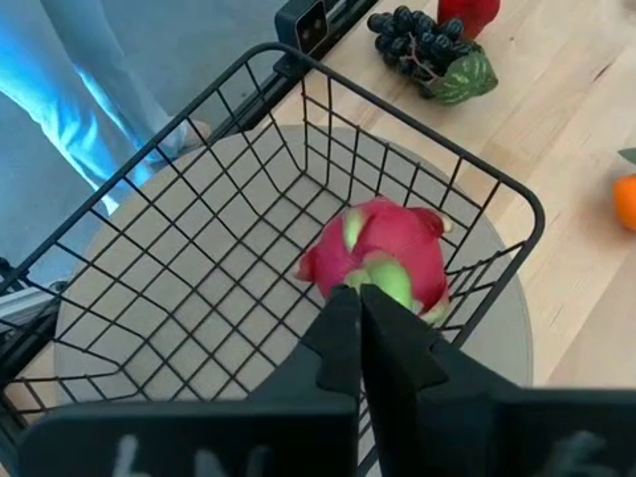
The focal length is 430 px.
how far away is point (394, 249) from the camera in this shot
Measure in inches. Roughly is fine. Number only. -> 10
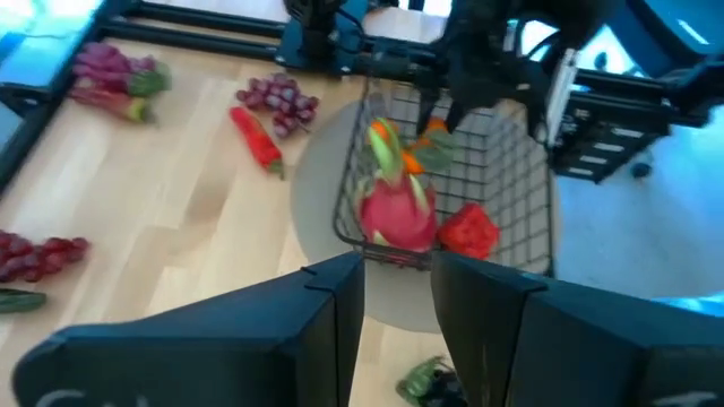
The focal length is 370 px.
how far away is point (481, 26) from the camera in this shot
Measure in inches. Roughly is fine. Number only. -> 13
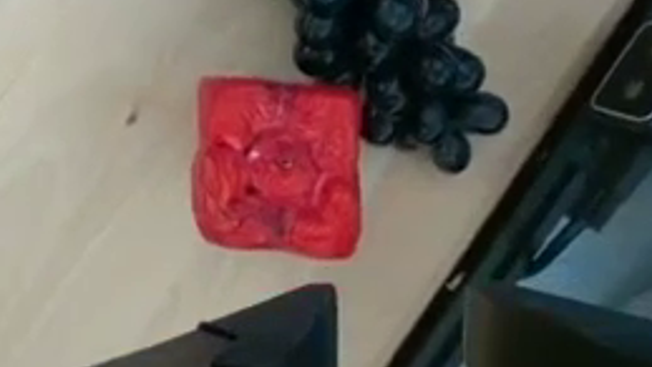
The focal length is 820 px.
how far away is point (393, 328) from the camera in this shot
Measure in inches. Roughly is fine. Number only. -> 14
